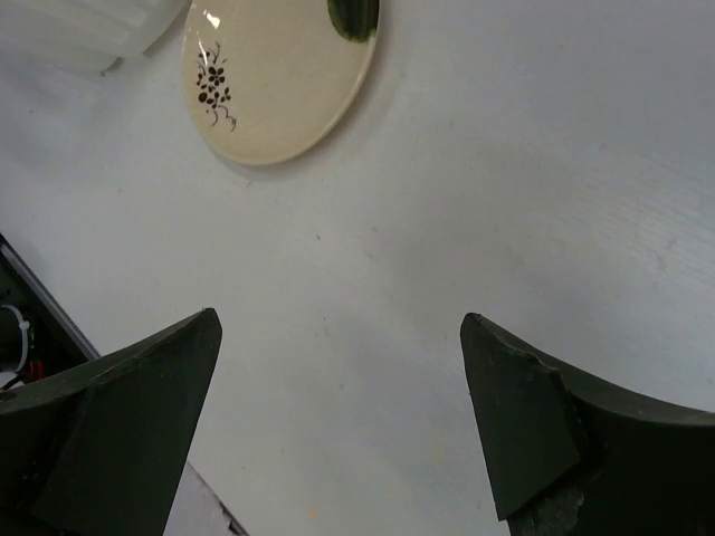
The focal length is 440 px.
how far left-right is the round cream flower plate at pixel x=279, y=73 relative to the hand left by 0.044 m
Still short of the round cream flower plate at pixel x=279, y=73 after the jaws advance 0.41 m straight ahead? nope
